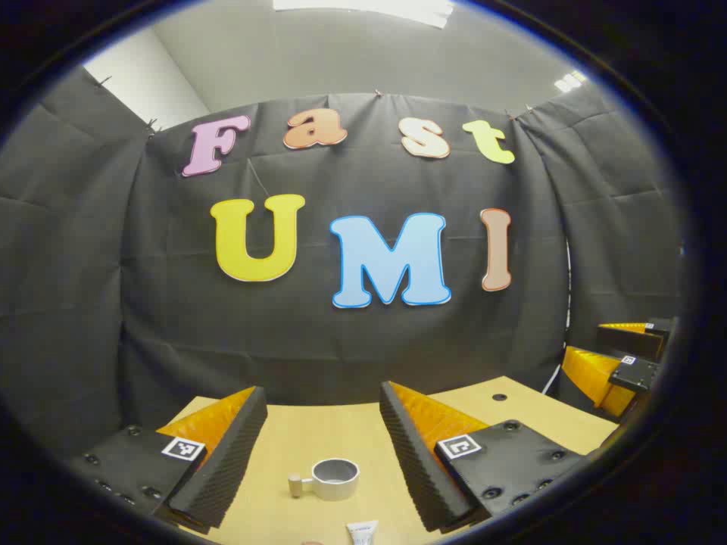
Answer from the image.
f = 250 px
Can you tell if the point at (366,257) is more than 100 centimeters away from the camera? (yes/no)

no

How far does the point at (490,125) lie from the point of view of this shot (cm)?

roughly 91.3 centimeters

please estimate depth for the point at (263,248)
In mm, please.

roughly 811 millimeters

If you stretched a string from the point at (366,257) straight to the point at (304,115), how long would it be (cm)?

roughly 76.8 centimeters

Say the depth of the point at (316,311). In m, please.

roughly 0.822 meters

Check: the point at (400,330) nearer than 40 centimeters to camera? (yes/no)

no

